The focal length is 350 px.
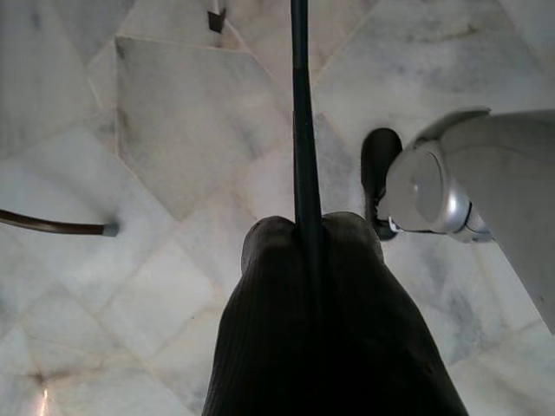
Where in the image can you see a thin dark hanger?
(299,104)

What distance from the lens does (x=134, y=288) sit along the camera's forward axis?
72.7 centimetres

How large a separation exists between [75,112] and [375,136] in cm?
55.9

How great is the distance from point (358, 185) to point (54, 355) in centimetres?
77.3

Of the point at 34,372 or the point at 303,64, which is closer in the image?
the point at 303,64

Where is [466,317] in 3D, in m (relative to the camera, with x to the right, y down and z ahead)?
(0.343, 0.207, 0.656)

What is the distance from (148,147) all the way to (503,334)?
2.460 feet

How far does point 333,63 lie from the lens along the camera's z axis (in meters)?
0.595

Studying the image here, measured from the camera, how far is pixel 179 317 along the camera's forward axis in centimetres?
72.6

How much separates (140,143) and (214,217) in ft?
0.646

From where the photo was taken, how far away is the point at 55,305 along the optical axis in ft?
2.505

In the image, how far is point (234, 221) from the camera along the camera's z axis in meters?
0.670

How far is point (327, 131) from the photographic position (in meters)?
0.618

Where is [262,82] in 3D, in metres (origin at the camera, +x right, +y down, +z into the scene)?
(-0.034, -0.216, 0.614)

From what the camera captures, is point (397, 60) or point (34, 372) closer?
point (397, 60)

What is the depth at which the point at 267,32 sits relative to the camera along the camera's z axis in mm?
596

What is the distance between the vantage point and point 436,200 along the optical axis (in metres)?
0.277

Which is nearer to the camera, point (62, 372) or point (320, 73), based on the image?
point (320, 73)
